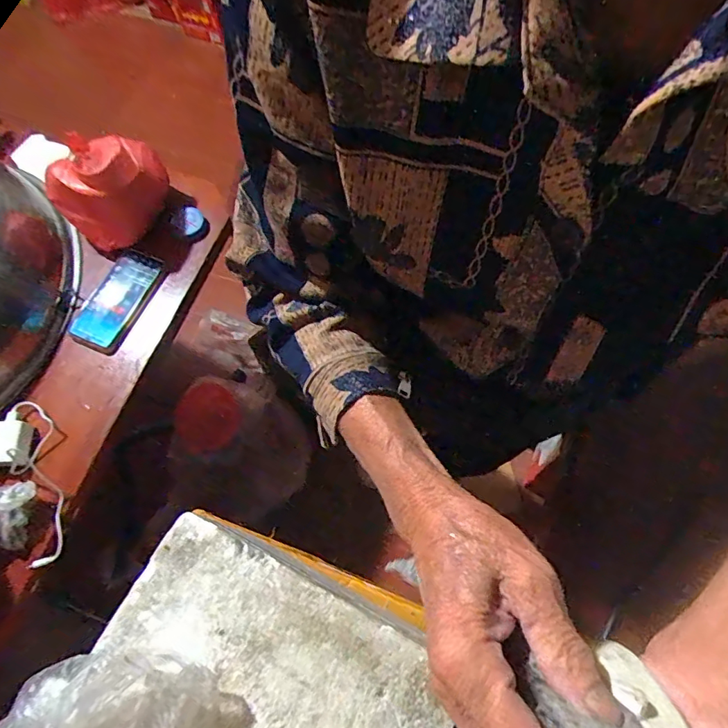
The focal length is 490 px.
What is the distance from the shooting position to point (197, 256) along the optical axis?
80.9cm

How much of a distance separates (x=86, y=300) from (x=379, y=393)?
66.8 cm

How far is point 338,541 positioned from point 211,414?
50.0cm

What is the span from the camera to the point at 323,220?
0.296m

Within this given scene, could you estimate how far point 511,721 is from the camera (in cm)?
17.6

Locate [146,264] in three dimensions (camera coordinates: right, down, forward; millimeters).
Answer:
(-343, -157, 777)

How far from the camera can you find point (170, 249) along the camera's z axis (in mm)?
796

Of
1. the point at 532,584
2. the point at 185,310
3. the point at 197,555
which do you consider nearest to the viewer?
the point at 532,584

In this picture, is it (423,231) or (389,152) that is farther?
(423,231)

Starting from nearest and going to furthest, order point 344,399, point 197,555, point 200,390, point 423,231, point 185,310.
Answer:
point 423,231 → point 344,399 → point 197,555 → point 185,310 → point 200,390

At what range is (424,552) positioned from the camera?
23.7 centimetres

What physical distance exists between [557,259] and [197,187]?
813mm

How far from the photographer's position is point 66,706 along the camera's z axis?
335 millimetres

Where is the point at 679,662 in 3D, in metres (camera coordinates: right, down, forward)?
(0.152, 0.144, 0.237)

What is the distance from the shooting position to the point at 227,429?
0.935 meters

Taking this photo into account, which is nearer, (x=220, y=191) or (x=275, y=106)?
(x=275, y=106)

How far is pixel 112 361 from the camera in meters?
0.740

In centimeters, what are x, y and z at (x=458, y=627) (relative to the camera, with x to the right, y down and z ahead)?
(3.7, 10.4, 19.5)

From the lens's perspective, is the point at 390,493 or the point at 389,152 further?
the point at 390,493

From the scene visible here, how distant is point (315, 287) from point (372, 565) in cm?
105.4

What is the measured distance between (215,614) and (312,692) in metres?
0.101

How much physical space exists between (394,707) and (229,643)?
141 mm

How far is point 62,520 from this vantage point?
66.3 centimetres
